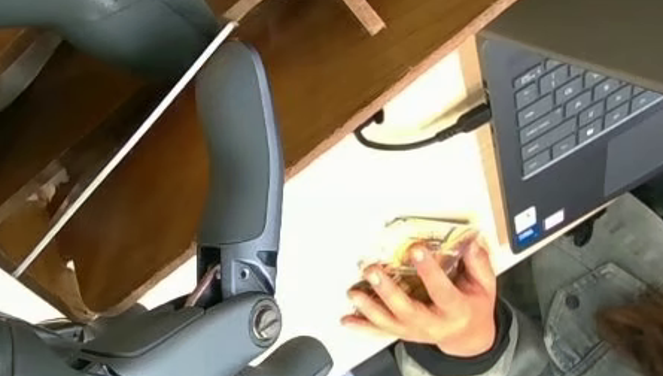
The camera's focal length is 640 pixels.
Out of pixel x=428, y=299 and pixel x=517, y=164, the one further from the camera is pixel x=428, y=299.
Between pixel x=517, y=164 and pixel x=578, y=181, the distance is 3.4 inches.
The straight-line distance between pixel x=315, y=281 and pixel x=428, y=299 is 4.0 inches.
In this image, the depth of pixel x=359, y=185 is roughly 17.0 inches.
